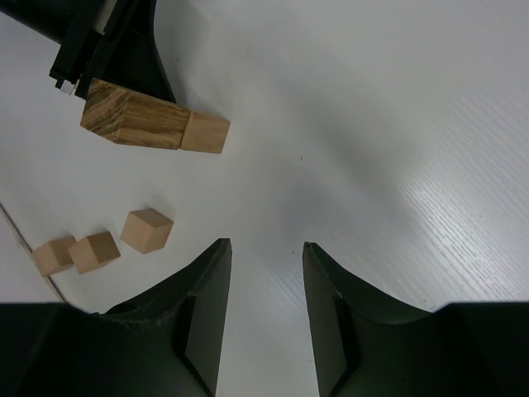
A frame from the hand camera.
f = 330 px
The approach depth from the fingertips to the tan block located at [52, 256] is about 9.5 centimetres.
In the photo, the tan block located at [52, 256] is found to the left of the gripper.
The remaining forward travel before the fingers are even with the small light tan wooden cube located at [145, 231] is 8.9 centimetres.
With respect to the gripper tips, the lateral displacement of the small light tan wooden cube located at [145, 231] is 10.7 centimetres to the left.
